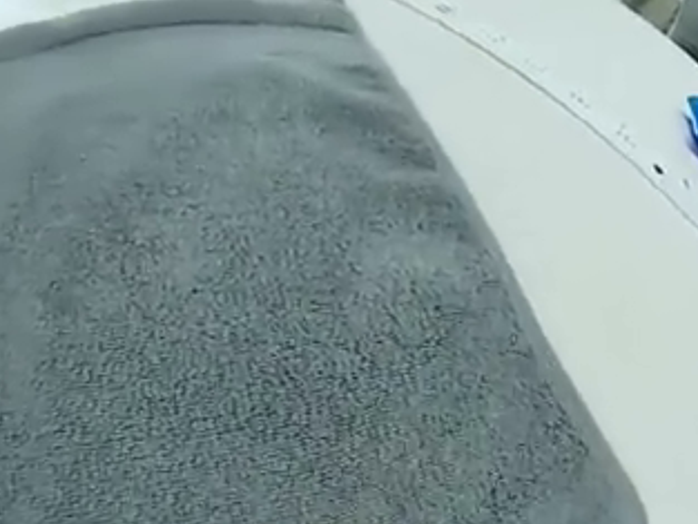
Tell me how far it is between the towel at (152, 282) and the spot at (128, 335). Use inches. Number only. 0.8
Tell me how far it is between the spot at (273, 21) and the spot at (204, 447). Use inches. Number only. 9.4
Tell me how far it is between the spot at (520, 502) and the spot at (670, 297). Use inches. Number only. 6.2
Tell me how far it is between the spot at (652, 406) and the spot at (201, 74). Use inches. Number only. 9.9
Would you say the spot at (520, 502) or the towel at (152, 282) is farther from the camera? towel at (152, 282)
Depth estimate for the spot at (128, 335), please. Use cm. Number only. 12.8
